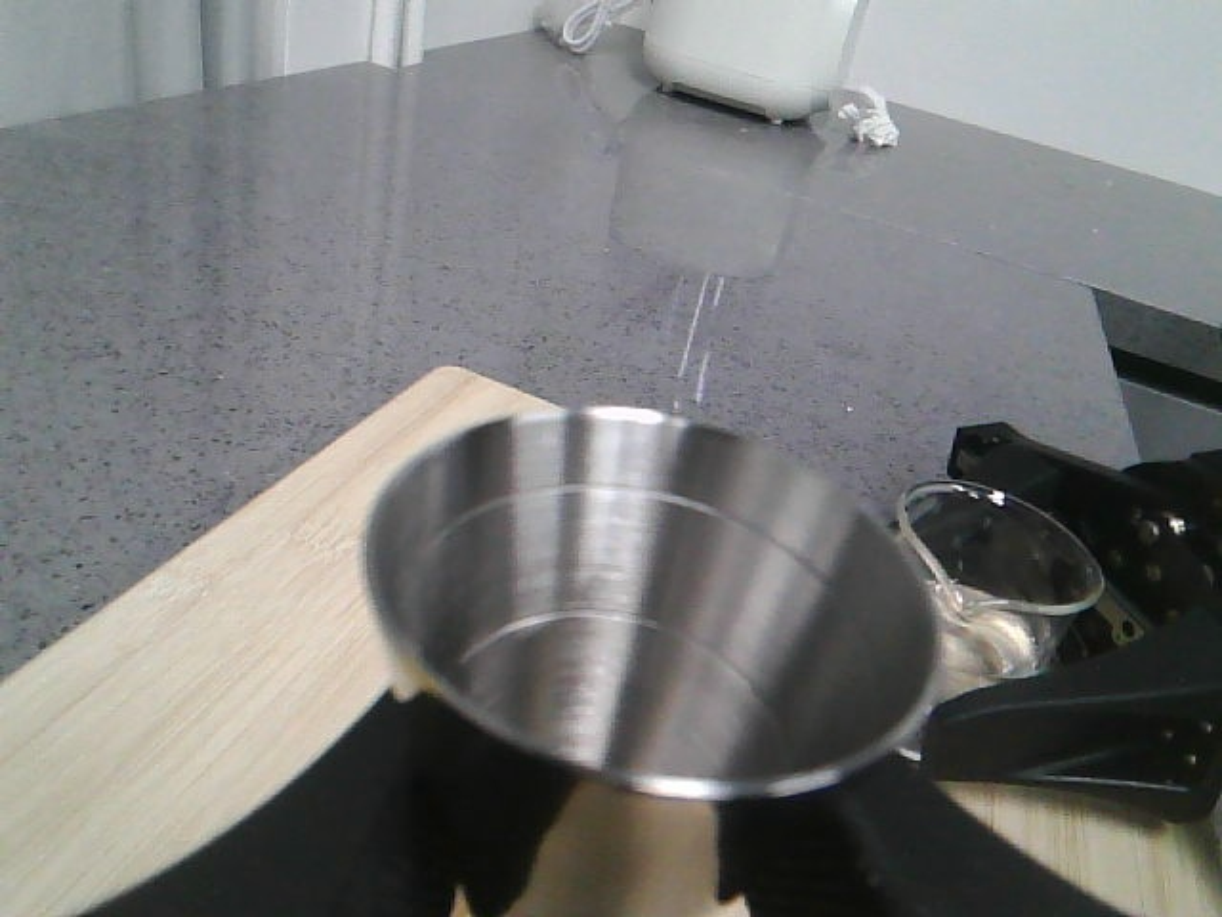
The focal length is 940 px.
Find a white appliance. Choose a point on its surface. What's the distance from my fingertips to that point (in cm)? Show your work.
Where the fingertips would meet: at (608, 688), depth: about 11.6 cm
White appliance: at (755, 46), depth: about 93.1 cm
Ahead = object depth - fingertip depth = 93.1 - 11.6 = 81.5 cm
Right of the fingertips: about 14.1 cm
Down from the fingertips: about -40.0 cm
Straight-line distance = sqrt(ahead^2 + right^2 + down^2) = sqrt(81.5^2 + 14.1^2 + (-40.0)^2) = 91.9 cm
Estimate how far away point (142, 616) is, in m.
0.231
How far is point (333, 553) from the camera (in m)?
0.265
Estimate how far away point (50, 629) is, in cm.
24.3
